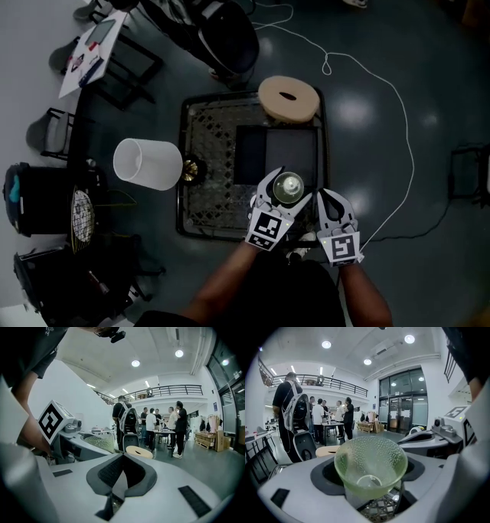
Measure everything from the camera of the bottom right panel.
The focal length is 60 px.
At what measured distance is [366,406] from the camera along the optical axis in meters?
5.41

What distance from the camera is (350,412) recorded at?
186.2 centimetres

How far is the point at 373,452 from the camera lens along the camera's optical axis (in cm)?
10.1

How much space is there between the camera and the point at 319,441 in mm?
1648

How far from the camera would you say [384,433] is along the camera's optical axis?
3.66 meters

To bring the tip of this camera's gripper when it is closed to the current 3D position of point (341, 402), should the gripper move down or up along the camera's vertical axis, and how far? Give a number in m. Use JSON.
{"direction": "up", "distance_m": 0.978}

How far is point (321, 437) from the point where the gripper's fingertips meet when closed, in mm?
2402

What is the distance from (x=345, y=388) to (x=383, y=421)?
13.113 feet

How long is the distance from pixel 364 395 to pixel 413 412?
4220 mm

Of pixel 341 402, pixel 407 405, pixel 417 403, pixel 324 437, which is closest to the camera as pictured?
pixel 324 437

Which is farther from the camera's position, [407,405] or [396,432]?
[396,432]

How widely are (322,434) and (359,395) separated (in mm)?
3906

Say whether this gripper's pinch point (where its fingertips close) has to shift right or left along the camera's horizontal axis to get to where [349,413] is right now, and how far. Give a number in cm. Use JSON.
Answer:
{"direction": "left", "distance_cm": 64.3}

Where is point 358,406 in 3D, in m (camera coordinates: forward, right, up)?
(6.388, -1.127, 2.040)

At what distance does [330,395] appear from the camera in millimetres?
2997

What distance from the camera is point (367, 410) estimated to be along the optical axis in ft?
17.65

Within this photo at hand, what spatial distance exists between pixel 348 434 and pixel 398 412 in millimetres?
3415

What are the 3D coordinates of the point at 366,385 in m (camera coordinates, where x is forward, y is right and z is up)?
(5.011, -0.217, 3.791)

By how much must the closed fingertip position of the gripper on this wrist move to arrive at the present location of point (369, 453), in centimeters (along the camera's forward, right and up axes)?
(-0.8, -0.6, 0.0)

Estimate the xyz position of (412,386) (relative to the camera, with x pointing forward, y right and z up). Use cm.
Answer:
(272.0, 280.2, 241.1)

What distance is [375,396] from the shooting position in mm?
4561

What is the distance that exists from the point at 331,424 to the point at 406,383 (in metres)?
4.78

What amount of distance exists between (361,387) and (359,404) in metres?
1.65

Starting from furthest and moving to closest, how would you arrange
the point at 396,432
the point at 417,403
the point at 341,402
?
the point at 396,432
the point at 417,403
the point at 341,402

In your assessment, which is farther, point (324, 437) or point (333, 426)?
point (333, 426)

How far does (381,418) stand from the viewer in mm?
4700

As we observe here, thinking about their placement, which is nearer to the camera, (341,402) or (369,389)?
(341,402)
